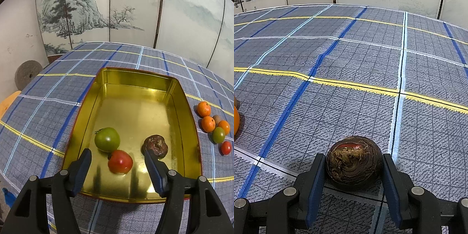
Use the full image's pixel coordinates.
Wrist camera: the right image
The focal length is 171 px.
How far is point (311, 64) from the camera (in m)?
0.210
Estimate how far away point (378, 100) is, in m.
0.169
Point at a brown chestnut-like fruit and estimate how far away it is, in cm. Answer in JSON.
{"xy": [354, 162], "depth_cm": 10.1}
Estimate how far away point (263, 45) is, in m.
0.261
